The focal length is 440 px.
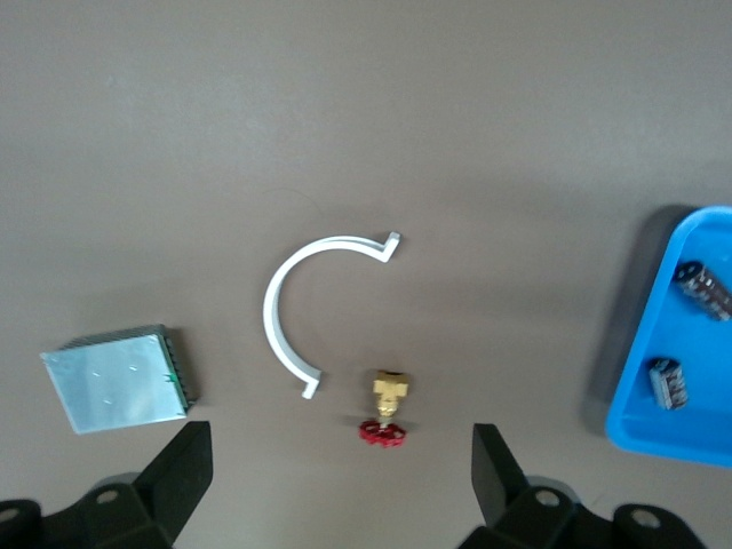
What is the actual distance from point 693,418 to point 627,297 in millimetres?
166

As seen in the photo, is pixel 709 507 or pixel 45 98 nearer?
pixel 45 98

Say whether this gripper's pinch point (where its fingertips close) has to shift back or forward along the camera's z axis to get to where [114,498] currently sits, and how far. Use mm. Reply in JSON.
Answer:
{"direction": "back", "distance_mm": 61}

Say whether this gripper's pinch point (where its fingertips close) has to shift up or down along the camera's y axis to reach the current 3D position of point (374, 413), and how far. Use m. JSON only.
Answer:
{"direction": "down", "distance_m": 0.090}

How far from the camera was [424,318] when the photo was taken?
0.470 meters

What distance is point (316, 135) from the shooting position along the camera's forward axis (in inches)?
16.72

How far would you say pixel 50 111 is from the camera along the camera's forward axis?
42.8 centimetres

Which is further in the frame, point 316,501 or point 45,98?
point 316,501

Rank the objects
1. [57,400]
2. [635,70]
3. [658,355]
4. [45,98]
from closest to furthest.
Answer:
1. [635,70]
2. [45,98]
3. [658,355]
4. [57,400]

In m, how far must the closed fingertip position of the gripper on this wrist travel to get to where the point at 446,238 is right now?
0.313

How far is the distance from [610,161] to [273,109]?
0.324m

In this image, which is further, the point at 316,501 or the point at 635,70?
the point at 316,501

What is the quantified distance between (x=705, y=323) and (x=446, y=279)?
274mm

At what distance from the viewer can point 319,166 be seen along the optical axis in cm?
43.2

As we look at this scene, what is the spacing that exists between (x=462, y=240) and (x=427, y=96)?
0.465 feet

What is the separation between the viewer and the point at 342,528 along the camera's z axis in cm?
55.0

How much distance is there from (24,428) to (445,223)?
551 mm

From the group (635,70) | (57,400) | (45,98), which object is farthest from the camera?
(57,400)

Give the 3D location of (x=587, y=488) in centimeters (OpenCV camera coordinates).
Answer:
(25.8, 24.9, 52.1)

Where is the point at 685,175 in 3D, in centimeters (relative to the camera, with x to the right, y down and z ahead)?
(30.3, -9.9, 42.1)

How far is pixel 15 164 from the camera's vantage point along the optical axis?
44.3 cm

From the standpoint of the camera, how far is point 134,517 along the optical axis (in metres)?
0.095

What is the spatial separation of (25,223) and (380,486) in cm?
48.8

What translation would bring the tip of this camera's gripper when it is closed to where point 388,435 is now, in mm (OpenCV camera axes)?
(30, 103, 305)

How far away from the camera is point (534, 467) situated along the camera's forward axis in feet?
1.692

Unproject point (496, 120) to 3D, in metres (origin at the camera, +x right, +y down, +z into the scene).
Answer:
(0.119, -0.149, 0.414)

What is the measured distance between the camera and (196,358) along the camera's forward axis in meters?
0.494
